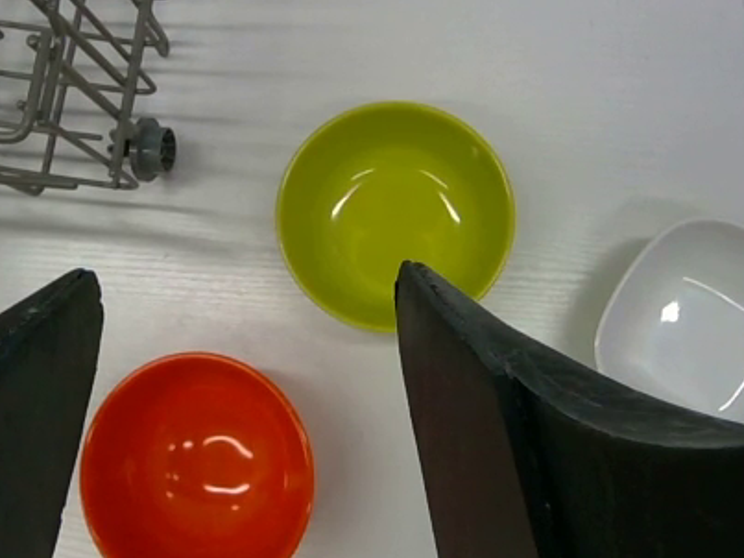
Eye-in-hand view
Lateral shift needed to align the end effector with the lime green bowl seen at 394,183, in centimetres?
For the lime green bowl seen at 394,183: 7.1 centimetres right.
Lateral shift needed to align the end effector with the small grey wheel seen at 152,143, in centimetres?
For the small grey wheel seen at 152,143: 5.8 centimetres left.
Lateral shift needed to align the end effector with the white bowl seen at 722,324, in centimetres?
For the white bowl seen at 722,324: 22.3 centimetres right.
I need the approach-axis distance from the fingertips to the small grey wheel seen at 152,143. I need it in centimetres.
18.9 centimetres from the fingertips.
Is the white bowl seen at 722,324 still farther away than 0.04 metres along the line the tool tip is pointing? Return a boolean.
true
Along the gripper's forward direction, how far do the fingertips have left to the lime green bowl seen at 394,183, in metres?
It's 0.172 metres.
